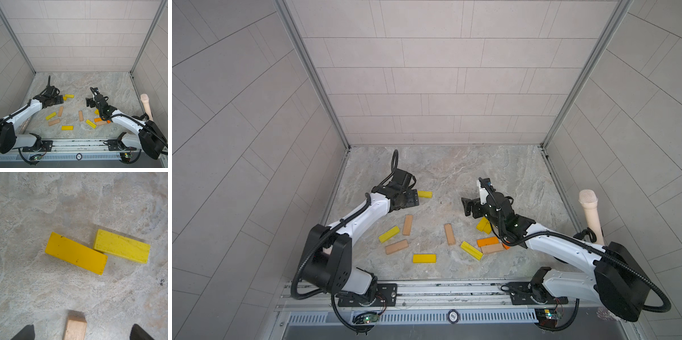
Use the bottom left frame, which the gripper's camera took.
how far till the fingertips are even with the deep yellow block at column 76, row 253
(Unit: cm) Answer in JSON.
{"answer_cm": 8.9}
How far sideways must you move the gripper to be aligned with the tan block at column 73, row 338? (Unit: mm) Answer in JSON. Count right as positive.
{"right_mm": -12}
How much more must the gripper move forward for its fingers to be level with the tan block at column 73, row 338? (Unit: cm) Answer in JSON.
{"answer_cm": 3.8}
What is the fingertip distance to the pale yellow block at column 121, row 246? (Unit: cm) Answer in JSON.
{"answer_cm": 12.1}
